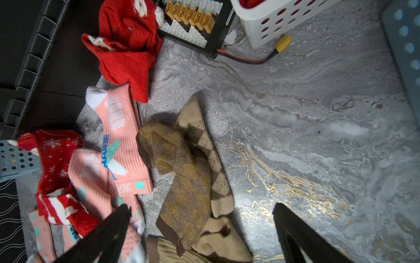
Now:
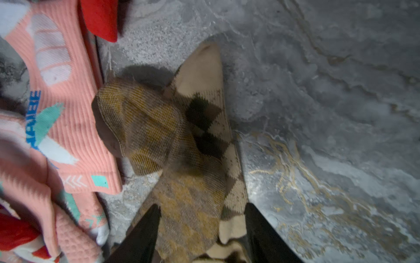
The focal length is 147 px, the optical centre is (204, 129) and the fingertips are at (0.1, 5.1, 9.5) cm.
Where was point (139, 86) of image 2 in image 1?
[159, 124]
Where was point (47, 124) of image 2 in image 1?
[112, 152]
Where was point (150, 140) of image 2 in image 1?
[166, 151]
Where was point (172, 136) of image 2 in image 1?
[176, 148]
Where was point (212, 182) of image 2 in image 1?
[201, 172]
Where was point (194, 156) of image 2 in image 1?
[189, 157]
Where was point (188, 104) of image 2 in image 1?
[185, 130]
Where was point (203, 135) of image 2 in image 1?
[195, 147]
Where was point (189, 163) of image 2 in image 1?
[186, 161]
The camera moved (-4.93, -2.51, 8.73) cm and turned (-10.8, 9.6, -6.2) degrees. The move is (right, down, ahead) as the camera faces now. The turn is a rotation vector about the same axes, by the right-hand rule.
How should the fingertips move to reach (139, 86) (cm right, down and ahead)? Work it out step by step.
In image 1: (159, 124)
Lens distortion: small
Corrected for the turn = (159, 124) rotated by (10.8, -9.6, 6.2) degrees = (131, 88)
Parallax in x = 131 - 139 = -8 px, too small to triangulate
Depth by eye ≈ 12.3 cm
Right of the camera ≈ -5.4 cm
Down from the camera ≈ -3.4 cm
Offset = (right, down, depth) - fingertips = (-5.4, -3.4, 12.3) - (0.1, 5.1, 9.5) = (-5.5, -8.5, 2.8) cm
Between the fingers? no
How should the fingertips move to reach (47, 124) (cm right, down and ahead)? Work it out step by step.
In image 1: (112, 152)
Lens distortion: small
Corrected for the turn = (112, 152) rotated by (10.8, -9.6, 6.2) degrees = (73, 113)
Parallax in x = 73 - 47 = 26 px
Pixels from centre = 73 - 204 = -131 px
Depth = (focal length × move right - pixels from centre × move ahead) / parallax = (147 × (-4.93) - (-131) × 8.73) / 26 = (-724.71 - (-1143.63)) / 26 = 418.92 / 26 = 16.1 cm
Right of the camera = (x - centre x) × depth / focal length = (47 - 204) × 16.1 / 147 = -17.2 cm
Down from the camera = (y - centre y) × depth / focal length = (124 - 129) × 16.1 / 147 = -0.5 cm
Offset = (right, down, depth) - fingertips = (-17.2, -0.5, 16.1) - (0.1, 5.1, 9.5) = (-17.3, -5.6, 6.6) cm
Between the fingers? no
